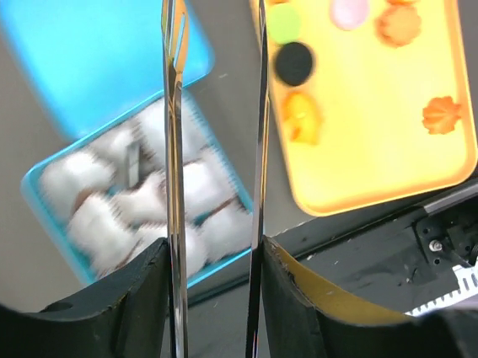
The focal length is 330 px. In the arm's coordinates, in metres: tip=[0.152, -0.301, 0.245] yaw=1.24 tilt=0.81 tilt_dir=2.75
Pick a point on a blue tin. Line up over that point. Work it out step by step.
Blue tin: at (29, 188)
Spot straight below the gripper: (205, 207)
Offset right in the picture ≈ -0.174 m
Offset up in the picture ≈ 0.023 m
Picture right, in the arm's axes = (cos(yaw), sin(yaw)) = (cos(1.24), sin(1.24)) = (0.325, 0.946)
Picture up, in the arm's axes = (-sin(yaw), cos(yaw)) = (-0.946, 0.325)
Move = offset right * picture right + offset up * picture up = -0.174 * (0.325, 0.946) + 0.023 * (-0.946, 0.325) = (-0.078, -0.157) m
Goal = tip + move = (0.152, -0.301) + (-0.078, -0.157) = (0.074, -0.458) m
Distance to move = sqrt((-0.078)^2 + (-0.157)^2) = 0.175 m
Lined up already (within 0.02 m)? 0.175 >= 0.02, so no
